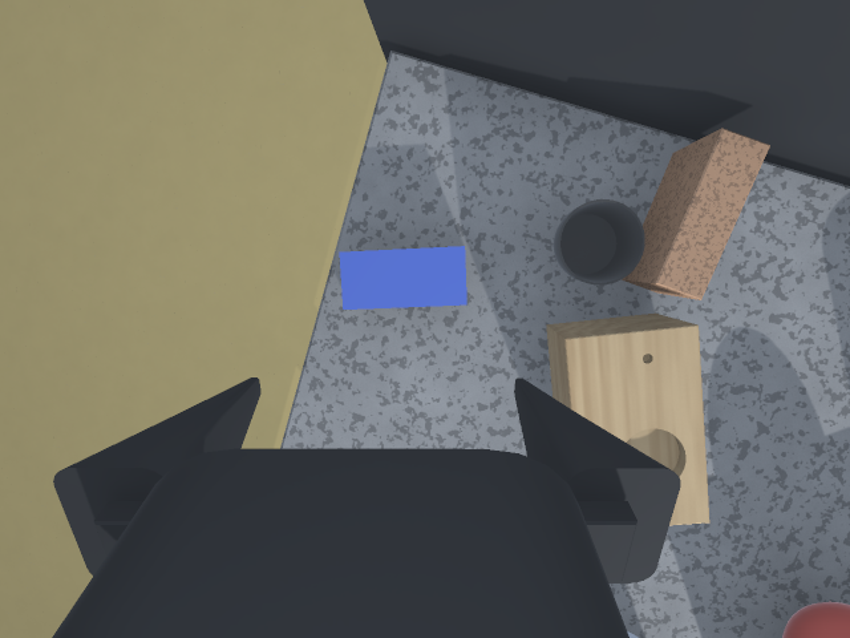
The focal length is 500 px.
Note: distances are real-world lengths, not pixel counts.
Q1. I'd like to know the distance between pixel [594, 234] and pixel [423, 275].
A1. About 10.7 cm.

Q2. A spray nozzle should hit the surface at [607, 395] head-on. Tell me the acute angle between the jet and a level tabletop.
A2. About 90 deg.

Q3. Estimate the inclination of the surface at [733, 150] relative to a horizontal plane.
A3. About 0 deg.

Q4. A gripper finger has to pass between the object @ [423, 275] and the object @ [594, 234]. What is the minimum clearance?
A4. About 5.1 cm.

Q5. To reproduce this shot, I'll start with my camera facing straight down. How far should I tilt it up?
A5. About 8 deg.

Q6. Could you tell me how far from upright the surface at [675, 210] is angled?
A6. About 0 deg.

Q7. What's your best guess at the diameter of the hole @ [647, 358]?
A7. About 0.5 cm.

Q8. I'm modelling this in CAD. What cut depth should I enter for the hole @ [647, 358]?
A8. About 0.5 cm.

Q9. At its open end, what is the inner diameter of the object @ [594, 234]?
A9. About 4.4 cm.

